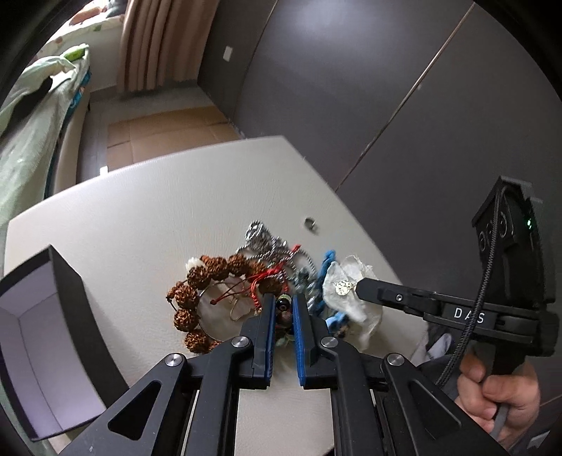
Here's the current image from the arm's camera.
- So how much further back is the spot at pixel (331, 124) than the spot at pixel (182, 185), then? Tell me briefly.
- 0.388 metres behind.
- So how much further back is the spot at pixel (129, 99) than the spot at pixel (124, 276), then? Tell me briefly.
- 0.745 metres behind.
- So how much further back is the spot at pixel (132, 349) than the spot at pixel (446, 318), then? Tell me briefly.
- 0.039 metres behind.
